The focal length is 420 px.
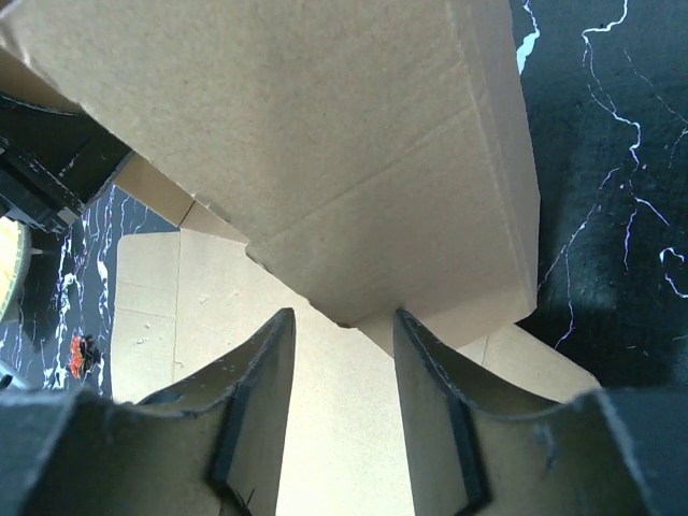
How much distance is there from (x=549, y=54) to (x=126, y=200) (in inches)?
15.58

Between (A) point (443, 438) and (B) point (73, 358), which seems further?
(B) point (73, 358)

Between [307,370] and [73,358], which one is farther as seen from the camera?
[73,358]

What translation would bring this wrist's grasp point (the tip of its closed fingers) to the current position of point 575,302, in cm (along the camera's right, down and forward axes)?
(10.8, -0.1, 4.6)

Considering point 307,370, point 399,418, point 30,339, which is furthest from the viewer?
point 30,339

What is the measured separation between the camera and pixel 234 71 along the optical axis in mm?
71

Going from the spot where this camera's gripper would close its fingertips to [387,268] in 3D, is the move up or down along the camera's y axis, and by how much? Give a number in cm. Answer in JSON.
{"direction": "up", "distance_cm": 1.8}

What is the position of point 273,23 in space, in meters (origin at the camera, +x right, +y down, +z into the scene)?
(-0.012, -0.038, 0.066)

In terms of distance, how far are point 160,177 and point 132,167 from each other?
0.022m

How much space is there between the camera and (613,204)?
18.9 centimetres

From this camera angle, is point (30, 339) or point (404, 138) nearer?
point (404, 138)

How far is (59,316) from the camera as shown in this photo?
0.500m

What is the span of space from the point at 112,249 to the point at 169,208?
0.161 meters

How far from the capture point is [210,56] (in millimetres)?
68

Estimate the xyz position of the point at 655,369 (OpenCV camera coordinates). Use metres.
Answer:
(0.131, 0.045, 0.177)

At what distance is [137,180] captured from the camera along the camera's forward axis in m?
0.292

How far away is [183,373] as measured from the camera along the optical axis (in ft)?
1.167

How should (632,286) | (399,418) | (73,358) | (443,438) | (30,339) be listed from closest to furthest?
(443,438) → (632,286) → (399,418) → (73,358) → (30,339)

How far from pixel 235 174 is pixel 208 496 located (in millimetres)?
60

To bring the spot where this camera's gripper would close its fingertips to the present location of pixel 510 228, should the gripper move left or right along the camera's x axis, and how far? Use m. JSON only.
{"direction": "right", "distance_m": 0.051}

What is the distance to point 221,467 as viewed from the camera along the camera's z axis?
0.061m

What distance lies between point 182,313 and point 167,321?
0.88 inches

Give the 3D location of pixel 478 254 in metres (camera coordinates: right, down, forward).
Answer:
(0.041, -0.003, 0.133)

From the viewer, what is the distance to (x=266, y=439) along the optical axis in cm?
9.2

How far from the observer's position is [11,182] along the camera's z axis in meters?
0.213

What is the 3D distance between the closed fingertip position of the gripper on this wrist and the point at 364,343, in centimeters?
11.4

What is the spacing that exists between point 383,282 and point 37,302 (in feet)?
1.906
